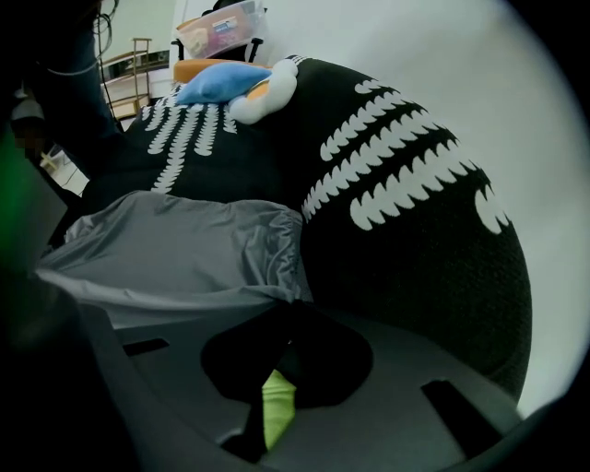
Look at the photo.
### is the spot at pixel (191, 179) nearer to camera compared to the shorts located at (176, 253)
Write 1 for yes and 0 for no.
0

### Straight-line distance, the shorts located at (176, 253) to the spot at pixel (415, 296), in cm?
30.6 centimetres

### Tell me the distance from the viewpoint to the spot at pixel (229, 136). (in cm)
32.3 centimetres

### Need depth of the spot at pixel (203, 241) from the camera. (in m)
0.186 metres

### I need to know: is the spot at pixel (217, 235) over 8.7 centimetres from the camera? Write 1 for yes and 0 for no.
1

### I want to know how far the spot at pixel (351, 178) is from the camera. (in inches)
7.2 inches

